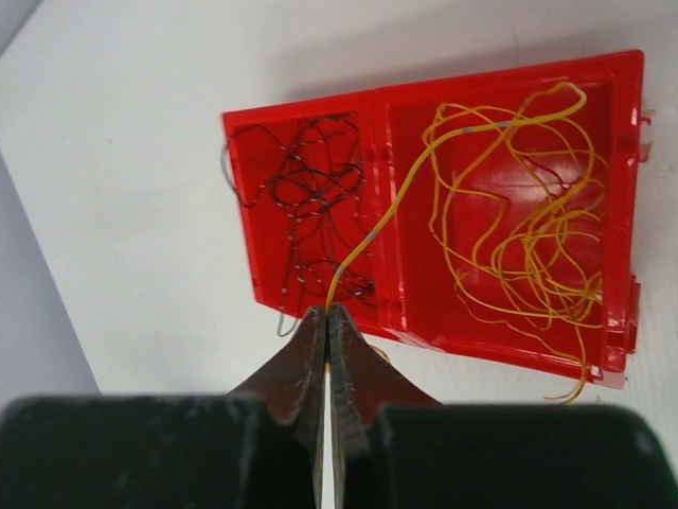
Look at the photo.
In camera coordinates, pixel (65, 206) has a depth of 67.4 cm.
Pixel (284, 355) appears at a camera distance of 9.9 cm.
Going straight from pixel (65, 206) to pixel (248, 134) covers 50.2 cm.
